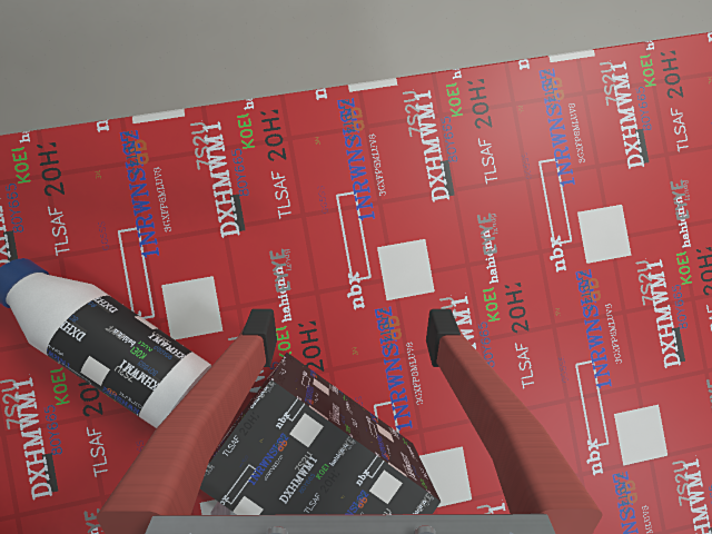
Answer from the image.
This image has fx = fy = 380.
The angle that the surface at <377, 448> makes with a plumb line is 1 deg.
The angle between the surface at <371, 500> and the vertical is 90 deg.
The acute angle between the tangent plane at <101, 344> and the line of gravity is 71 deg.
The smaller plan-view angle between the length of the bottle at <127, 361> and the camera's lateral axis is 35 deg.
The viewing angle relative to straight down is 4 deg.
